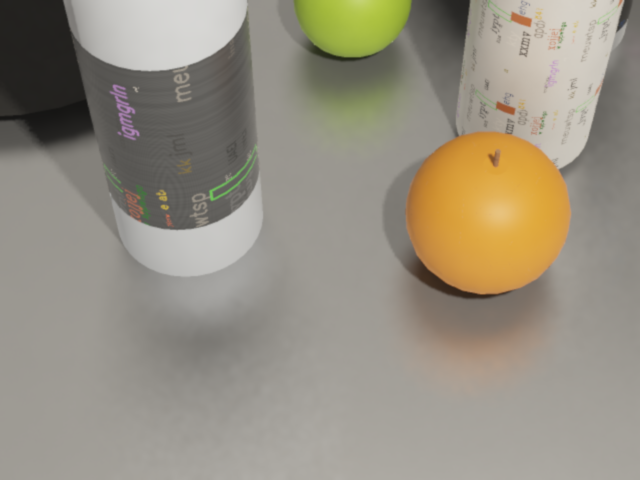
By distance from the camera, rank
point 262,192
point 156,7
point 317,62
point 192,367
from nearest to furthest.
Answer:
point 156,7, point 192,367, point 262,192, point 317,62

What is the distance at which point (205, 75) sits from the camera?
20.02 inches

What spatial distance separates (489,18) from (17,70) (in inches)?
10.90

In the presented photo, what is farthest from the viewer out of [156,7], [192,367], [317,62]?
[317,62]

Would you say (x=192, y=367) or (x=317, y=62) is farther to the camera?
(x=317, y=62)

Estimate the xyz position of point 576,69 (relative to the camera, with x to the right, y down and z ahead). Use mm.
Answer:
(123, -82, 586)

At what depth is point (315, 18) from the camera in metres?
0.67

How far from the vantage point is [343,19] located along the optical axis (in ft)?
2.17

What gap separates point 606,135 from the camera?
2.202ft

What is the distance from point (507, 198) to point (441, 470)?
0.13 m

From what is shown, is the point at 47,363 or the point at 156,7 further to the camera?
the point at 47,363

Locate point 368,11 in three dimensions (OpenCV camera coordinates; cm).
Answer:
(2.6, -12.3, 66.2)

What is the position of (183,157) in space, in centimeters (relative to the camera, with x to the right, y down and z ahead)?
(-6.1, -3.7, 54.3)

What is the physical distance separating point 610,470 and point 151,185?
0.25m

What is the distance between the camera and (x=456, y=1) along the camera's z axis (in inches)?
28.86

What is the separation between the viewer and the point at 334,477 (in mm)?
555

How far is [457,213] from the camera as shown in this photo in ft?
1.84

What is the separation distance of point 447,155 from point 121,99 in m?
0.16

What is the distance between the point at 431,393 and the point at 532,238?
3.45 inches

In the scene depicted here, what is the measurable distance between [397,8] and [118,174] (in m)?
0.20

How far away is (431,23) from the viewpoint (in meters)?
0.72

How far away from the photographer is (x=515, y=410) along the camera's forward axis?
57.4cm
